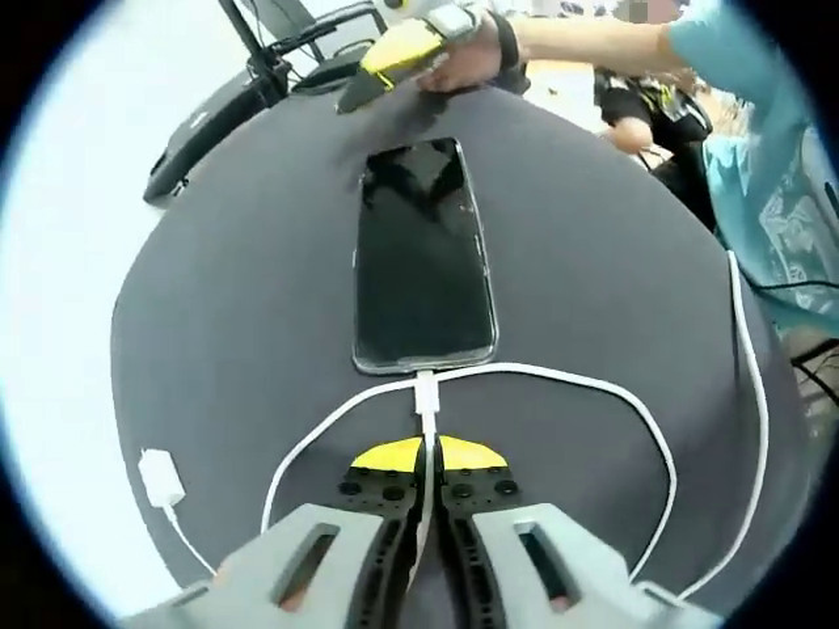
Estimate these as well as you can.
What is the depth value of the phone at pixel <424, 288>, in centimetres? 14.6 centimetres or so.
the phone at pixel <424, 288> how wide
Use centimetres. 7.6 centimetres
